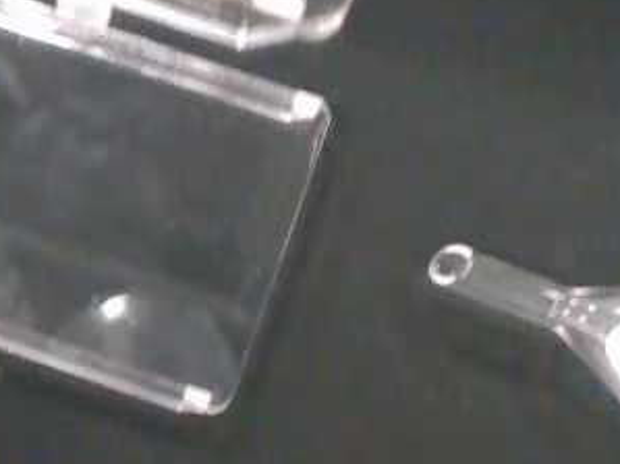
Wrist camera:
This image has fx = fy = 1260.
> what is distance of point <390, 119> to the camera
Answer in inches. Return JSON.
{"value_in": 14.2}
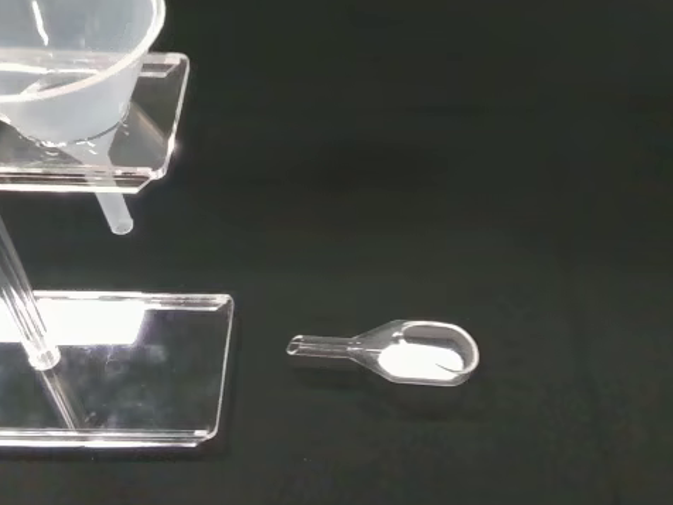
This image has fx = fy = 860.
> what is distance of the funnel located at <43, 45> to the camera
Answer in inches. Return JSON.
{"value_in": 13.8}
